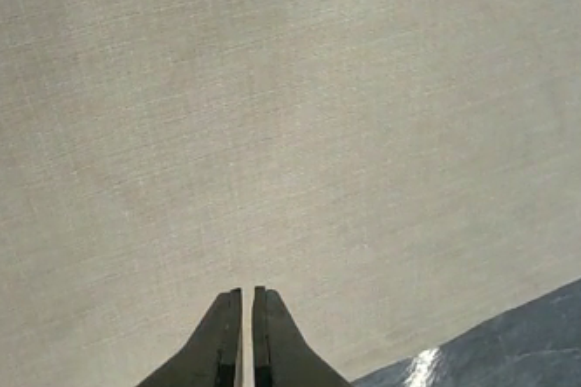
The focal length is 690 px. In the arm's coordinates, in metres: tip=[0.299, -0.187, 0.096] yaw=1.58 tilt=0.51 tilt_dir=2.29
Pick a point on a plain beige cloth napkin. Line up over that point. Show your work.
Plain beige cloth napkin: at (53, 75)
Spot straight below the gripper: (142, 146)
Gap right in the picture ≈ -0.024 m
Gap up in the picture ≈ 0.027 m
Picture right, in the arm's axes = (cos(yaw), sin(yaw)) = (cos(1.58), sin(1.58)) = (-0.009, 1.000)
Picture up, in the arm's axes = (-sin(yaw), cos(yaw)) = (-1.000, -0.009)
Move = gap right * picture right + gap up * picture up = -0.024 * (-0.009, 1.000) + 0.027 * (-1.000, -0.009) = (-0.027, -0.024) m
Target = tip + move = (0.299, -0.187) + (-0.027, -0.024) = (0.272, -0.211) m
Distance to move = sqrt((-0.027)^2 + (-0.024)^2) = 0.036 m
Lined up already (within 0.02 m)? 0.036 >= 0.02, so no
